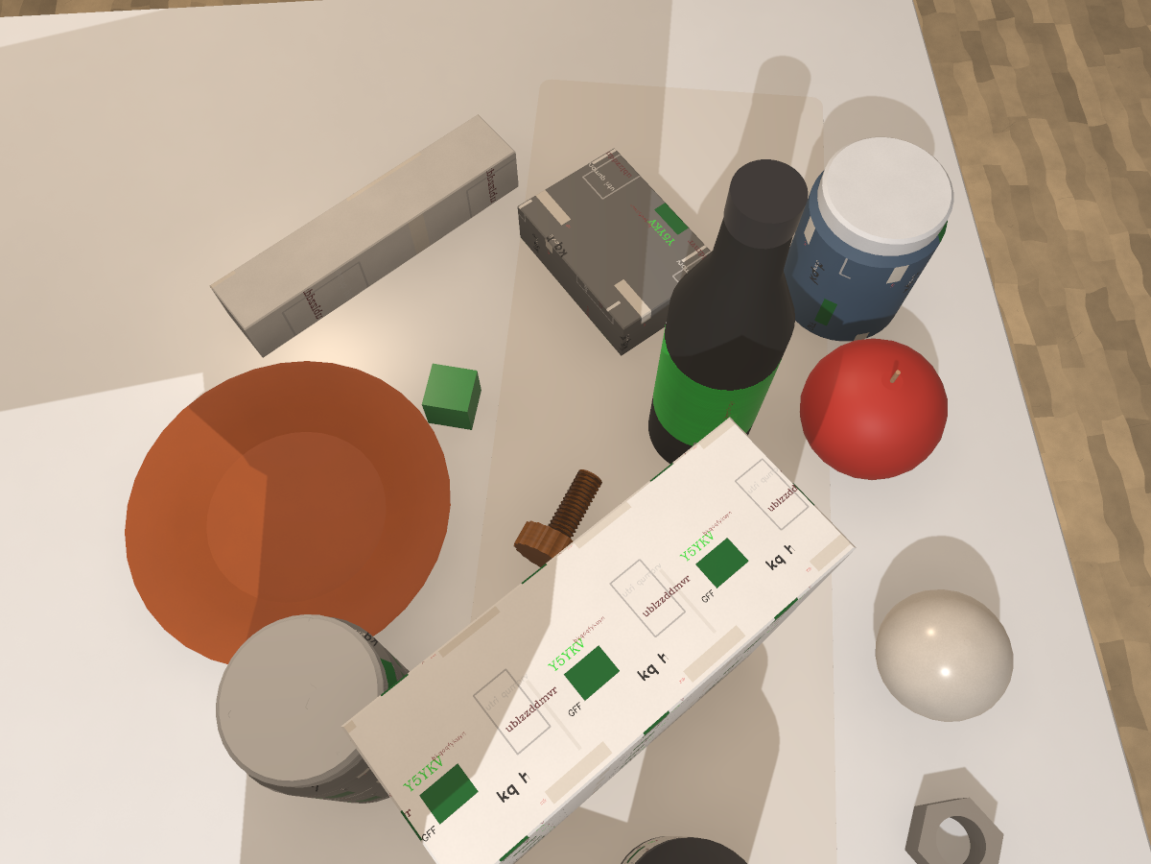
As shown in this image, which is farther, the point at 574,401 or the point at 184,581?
the point at 574,401

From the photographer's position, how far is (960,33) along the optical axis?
1547 mm

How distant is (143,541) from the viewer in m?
0.53

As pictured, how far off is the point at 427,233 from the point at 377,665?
321 millimetres

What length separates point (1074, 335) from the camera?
133.0cm

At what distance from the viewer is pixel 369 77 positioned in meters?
0.68

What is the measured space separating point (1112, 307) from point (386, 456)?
3.913 ft

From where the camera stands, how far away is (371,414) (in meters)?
0.57

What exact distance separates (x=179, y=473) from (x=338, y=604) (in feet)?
0.41

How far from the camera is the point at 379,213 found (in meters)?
0.59

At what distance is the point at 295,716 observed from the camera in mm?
374

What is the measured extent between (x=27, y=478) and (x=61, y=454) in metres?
0.02

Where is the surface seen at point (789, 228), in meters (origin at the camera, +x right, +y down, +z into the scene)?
(0.083, -0.079, 0.365)

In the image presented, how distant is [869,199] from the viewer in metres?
0.51

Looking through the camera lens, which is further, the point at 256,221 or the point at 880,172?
the point at 256,221

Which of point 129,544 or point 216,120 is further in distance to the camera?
point 216,120

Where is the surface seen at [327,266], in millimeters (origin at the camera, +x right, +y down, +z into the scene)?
(-151, -101, 578)
